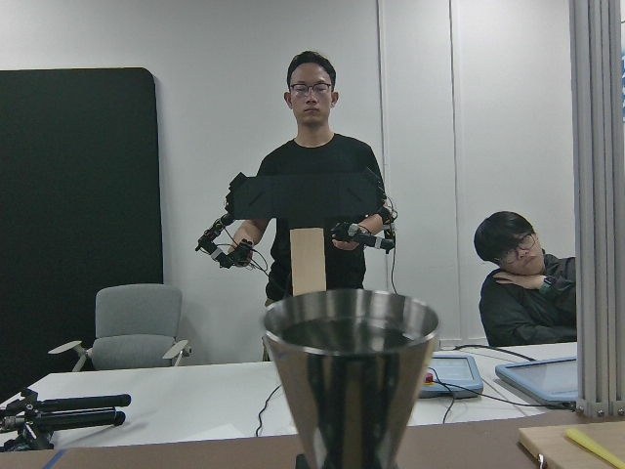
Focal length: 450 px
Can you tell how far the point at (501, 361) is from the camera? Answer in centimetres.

124.9 cm

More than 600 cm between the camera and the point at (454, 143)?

No

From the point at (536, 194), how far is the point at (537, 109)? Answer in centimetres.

49.4 cm

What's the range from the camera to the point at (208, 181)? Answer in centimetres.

256.1 cm

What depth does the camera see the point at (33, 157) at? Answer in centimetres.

236.2 cm

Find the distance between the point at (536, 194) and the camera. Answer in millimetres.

2660 mm

